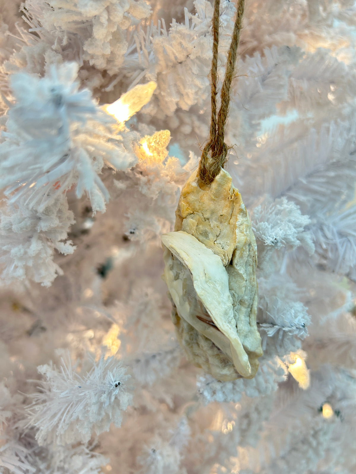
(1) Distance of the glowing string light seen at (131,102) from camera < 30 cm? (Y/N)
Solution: Y
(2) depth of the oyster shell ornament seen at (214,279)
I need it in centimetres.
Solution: 13.7 cm
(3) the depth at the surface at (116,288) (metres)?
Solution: 0.212 m
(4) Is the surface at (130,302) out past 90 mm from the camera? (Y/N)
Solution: Y
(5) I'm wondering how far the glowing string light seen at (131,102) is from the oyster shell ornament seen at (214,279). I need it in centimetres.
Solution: 7.2 cm
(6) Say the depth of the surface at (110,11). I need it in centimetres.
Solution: 15.0 cm
